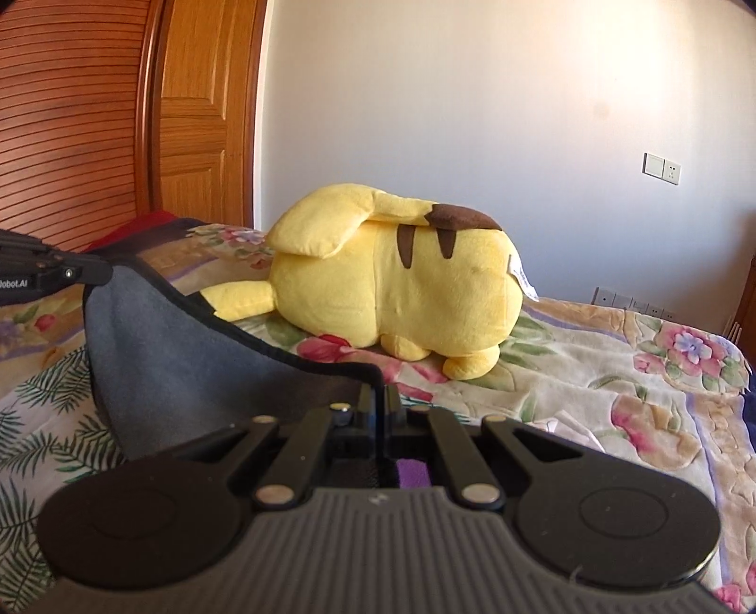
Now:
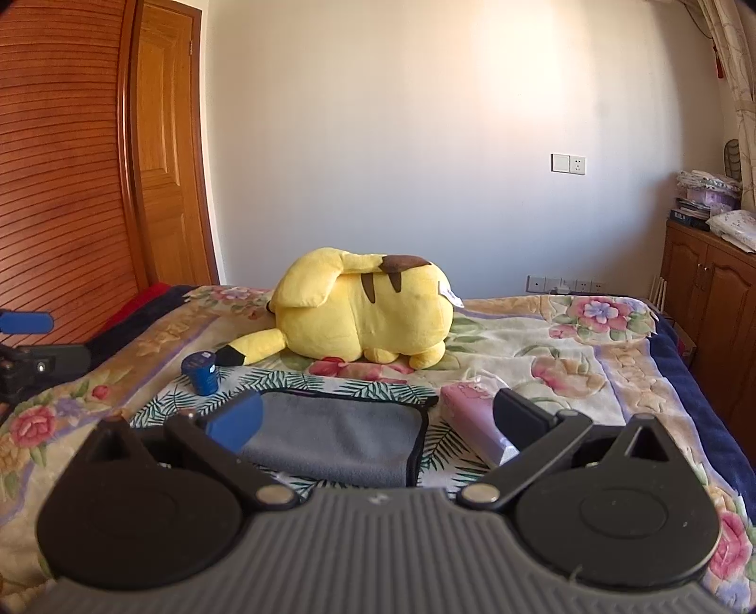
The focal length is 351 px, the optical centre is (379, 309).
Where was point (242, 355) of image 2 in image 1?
[212, 309]
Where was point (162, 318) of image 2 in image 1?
[151, 249]
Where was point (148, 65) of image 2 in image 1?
out of view
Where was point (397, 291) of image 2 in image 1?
[446, 256]
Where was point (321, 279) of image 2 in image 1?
[337, 220]
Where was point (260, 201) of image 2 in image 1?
[310, 150]
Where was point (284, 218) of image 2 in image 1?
[334, 171]
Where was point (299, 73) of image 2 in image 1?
[374, 18]
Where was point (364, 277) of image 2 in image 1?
[402, 229]
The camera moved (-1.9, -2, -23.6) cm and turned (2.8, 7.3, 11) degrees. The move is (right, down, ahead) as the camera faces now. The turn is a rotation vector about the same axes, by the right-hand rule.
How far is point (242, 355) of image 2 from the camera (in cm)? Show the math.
In image 1: (212, 309)
Lens distortion: too large to triangulate
Estimated depth: about 68.0 cm
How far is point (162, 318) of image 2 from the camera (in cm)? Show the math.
In image 1: (151, 249)
Lens distortion: too large to triangulate
Estimated depth: about 83.3 cm
